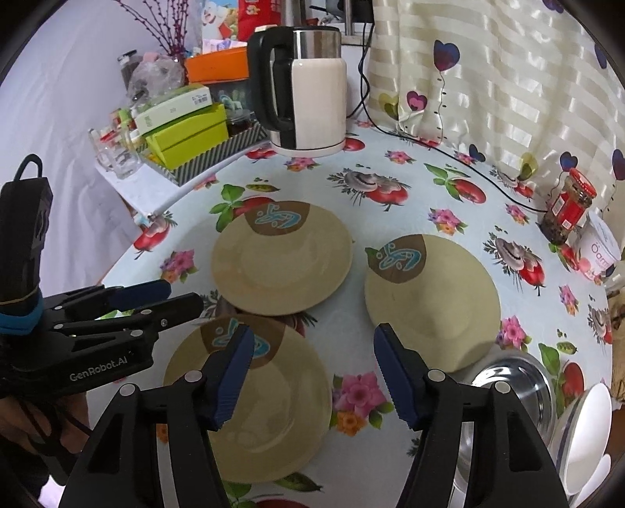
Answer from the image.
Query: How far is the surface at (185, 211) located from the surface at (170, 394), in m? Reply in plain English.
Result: distance from the surface at (185, 211) to the surface at (170, 394) is roughly 0.319 m
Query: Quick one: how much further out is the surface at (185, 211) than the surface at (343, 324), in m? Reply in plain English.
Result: The offset in depth of the surface at (185, 211) relative to the surface at (343, 324) is 0.108 m.
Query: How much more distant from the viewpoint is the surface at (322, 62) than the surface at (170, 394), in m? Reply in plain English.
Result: With the surface at (170, 394) set to zero depth, the surface at (322, 62) sits at 0.202 m.
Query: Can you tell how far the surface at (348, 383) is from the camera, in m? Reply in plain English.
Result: The z-distance from the camera to the surface at (348, 383) is 0.179 m.
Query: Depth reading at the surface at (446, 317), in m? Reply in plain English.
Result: The surface at (446, 317) has a depth from the camera of 0.199 m.
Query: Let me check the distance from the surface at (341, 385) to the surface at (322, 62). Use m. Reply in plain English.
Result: The actual distance between the surface at (341, 385) and the surface at (322, 62) is close to 0.409 m.
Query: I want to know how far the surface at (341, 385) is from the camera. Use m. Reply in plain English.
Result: The image puts the surface at (341, 385) at a depth of 0.178 m.
